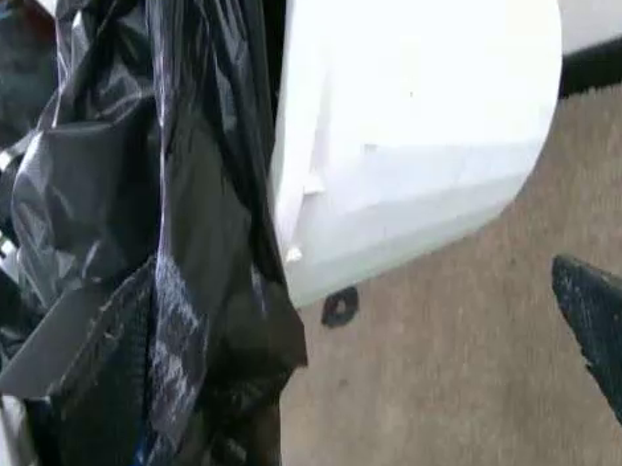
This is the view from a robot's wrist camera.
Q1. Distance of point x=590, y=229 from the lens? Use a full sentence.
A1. In camera coordinates, point x=590, y=229 has a depth of 50.6 centimeters.

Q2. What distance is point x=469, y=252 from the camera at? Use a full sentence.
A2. In this image, the depth of point x=469, y=252 is roughly 58.4 centimeters.

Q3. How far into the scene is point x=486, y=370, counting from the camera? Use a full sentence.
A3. The estimated depth of point x=486, y=370 from the camera is 50.9 centimeters.

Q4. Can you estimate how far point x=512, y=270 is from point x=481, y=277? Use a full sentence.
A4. The actual distance between point x=481, y=277 and point x=512, y=270 is close to 3.9 centimeters.

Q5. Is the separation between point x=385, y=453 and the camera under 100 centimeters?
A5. Yes

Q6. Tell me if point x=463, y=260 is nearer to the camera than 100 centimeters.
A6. Yes

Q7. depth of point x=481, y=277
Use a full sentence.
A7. From where the picture was taken, point x=481, y=277 is about 56.0 centimeters away.

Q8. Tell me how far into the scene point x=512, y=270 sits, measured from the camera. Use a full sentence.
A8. From where the picture was taken, point x=512, y=270 is about 53.9 centimeters away.

